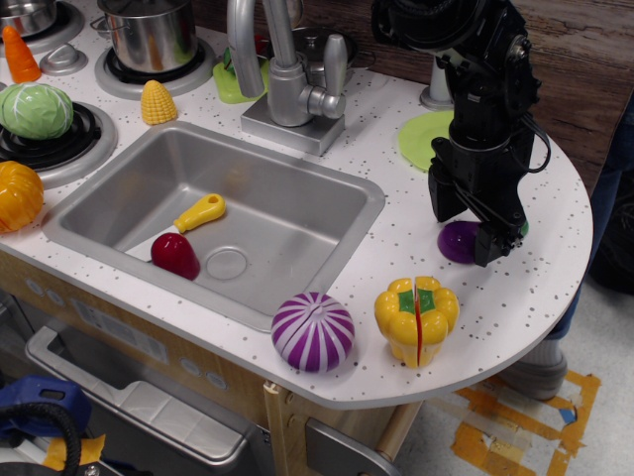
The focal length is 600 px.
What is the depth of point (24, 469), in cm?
27.3
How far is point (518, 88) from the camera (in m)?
0.361
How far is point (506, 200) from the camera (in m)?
0.409
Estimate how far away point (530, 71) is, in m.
0.358
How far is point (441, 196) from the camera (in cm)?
47.0
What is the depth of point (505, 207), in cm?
40.5
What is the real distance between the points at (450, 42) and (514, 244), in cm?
17.9
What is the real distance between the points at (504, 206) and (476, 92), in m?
0.084
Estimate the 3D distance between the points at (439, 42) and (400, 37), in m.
0.020
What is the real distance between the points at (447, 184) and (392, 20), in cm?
19.5
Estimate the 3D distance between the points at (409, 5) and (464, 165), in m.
0.177
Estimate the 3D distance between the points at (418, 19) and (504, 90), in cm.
12.7
